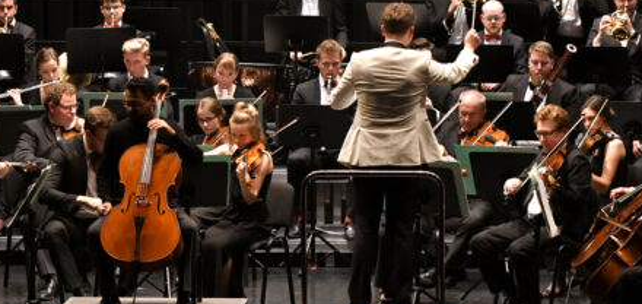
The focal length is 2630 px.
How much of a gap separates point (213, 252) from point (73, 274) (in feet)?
2.91

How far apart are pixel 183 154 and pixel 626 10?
7.09 meters

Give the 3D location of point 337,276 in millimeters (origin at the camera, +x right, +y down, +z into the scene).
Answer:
(101, 751, 15841)

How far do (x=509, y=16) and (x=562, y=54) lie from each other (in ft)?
2.90

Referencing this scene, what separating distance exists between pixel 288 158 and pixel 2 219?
2636 mm

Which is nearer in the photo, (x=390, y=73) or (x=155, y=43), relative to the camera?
(x=390, y=73)

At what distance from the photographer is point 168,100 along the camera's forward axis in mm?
16978

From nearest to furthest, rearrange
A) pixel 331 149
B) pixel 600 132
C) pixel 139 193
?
pixel 139 193 < pixel 600 132 < pixel 331 149

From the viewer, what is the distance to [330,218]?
17.6 meters

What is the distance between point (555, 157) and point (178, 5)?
10.7m

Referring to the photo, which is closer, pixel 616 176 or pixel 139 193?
pixel 139 193

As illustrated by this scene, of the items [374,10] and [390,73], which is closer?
[390,73]

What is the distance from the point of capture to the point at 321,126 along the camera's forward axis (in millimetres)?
15391

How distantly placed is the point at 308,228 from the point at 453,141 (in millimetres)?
1198

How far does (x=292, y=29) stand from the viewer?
18.0m

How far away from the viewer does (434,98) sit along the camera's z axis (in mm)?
17471

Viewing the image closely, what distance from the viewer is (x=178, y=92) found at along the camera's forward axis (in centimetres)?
2034

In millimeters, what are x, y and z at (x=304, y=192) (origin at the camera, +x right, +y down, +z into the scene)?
(-70, 167, 10957)

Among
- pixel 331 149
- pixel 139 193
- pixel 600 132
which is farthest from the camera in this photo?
pixel 331 149

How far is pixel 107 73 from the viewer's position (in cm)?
1889

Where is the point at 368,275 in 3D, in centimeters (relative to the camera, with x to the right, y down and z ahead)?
(21, 54, 1153)

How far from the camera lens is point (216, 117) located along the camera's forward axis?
14576 mm

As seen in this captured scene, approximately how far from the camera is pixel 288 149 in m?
18.0
